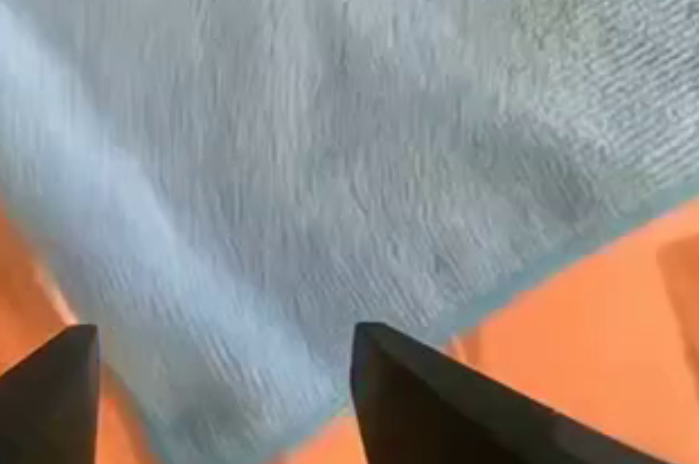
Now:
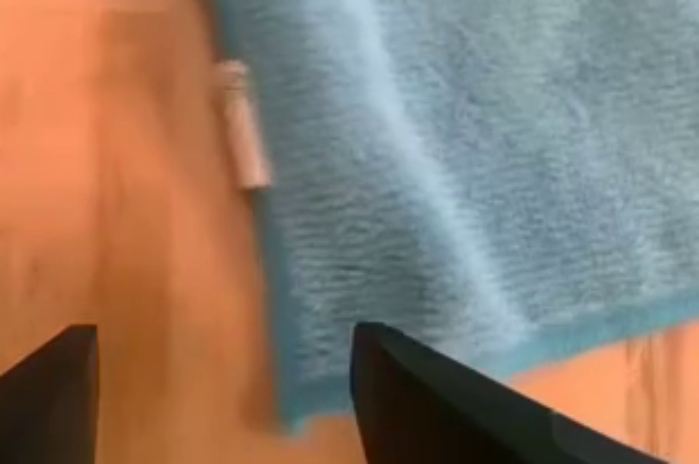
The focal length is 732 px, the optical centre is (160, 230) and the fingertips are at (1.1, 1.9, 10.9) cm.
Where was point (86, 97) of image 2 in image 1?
out of view
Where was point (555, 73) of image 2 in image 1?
[307, 162]
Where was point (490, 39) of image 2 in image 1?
[243, 156]
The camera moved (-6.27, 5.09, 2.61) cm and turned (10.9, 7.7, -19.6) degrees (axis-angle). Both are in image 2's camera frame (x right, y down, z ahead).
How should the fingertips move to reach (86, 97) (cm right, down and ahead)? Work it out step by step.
Match in image 1: out of view, so can't triangulate
Depth: about 12.4 cm
Right of the camera = (x - centre x) * depth / focal length = (86 - 160) * 12.4 / 732 = -1.3 cm
Down from the camera = (y - centre y) * depth / focal length = (97 - 230) * 12.4 / 732 = -2.3 cm
Offset = (right, down, depth) - fingertips = (-1.3, -2.3, 12.4) - (1.1, 1.9, 10.9) = (-2.4, -4.2, 1.5) cm
Between the fingers? no
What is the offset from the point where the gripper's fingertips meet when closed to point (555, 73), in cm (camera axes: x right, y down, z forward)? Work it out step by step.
Match in image 1: (307, 162)
Lens distortion: small
Corrected for the turn = (307, 162) rotated by (-10.9, -7.7, 19.6) degrees = (199, 335)
Shift in x = 199 - 555 = -356 px
Pixels from centre = 199 - 160 = 39 px
Depth = (focal length * move right - pixels from centre * move ahead) / shift = (732 * (-6.27) - 39 * 2.61) / (-356) = (-4589.64 - 101.79) / (-356) = -4691.43 / (-356) = 13.2 cm
Right of the camera = (x - centre x) * depth / focal length = (555 - 160) * 13.2 / 732 = 7.1 cm
Down from the camera = (y - centre y) * depth / focal length = (73 - 230) * 13.2 / 732 = -2.8 cm
Offset = (right, down, depth) - fingertips = (7.1, -2.8, 13.2) - (1.1, 1.9, 10.9) = (6.0, -4.7, 2.3) cm
Between the fingers? no
